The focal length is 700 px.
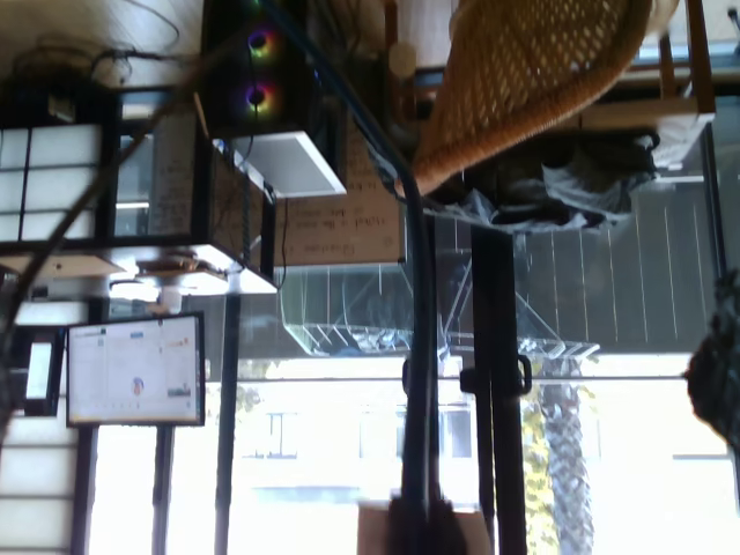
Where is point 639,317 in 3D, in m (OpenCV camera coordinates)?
(1.095, 0.141, 2.843)

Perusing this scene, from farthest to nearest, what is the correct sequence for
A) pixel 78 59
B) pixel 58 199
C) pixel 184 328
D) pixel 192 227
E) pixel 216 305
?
1. pixel 216 305
2. pixel 58 199
3. pixel 78 59
4. pixel 184 328
5. pixel 192 227

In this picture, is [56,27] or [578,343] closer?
[56,27]

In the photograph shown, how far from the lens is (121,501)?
2764 mm

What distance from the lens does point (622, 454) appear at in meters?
2.815

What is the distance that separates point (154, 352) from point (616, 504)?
1891mm

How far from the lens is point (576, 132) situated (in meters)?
1.904

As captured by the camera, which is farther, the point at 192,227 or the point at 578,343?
the point at 578,343

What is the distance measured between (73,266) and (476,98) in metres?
1.213

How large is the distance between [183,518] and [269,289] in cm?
118.7

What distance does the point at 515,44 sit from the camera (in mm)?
1189

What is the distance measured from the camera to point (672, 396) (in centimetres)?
279.9

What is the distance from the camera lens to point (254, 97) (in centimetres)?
167.9

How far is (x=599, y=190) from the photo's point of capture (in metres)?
1.880

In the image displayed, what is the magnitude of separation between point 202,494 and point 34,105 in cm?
162.0

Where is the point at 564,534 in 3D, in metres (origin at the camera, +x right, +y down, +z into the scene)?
(0.792, 1.013, 2.846)

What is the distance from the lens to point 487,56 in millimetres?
1217

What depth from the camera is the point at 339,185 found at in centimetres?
201.7

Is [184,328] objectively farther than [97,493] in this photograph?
No

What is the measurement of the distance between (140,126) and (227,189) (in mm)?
856

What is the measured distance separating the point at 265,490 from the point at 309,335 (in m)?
0.677

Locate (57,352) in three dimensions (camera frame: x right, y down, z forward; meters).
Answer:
(-0.968, 0.218, 2.217)

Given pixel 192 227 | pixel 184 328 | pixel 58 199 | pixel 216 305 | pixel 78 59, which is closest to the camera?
pixel 192 227
